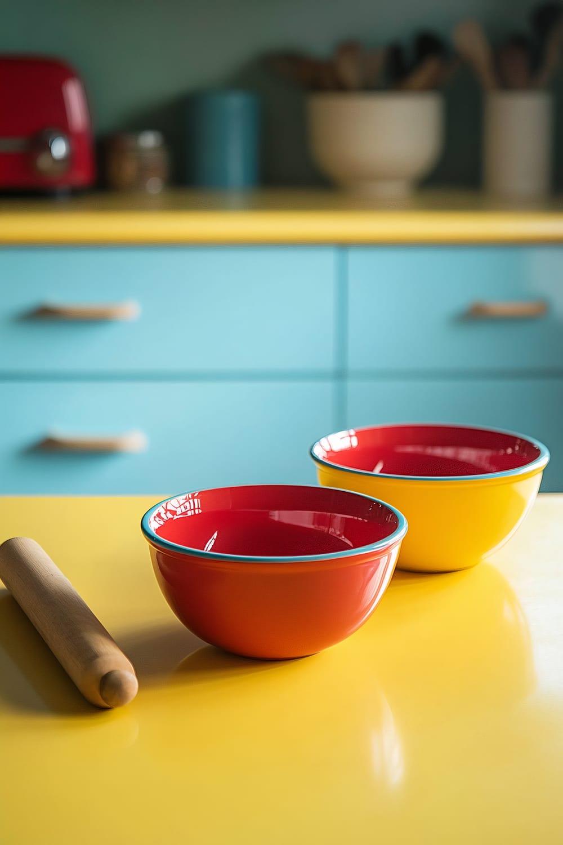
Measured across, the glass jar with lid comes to 0.1 metres.
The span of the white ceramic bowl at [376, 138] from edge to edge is 0.2 metres.
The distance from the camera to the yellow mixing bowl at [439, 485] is 1.3 metres.
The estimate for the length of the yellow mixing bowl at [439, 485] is 0.2 metres.
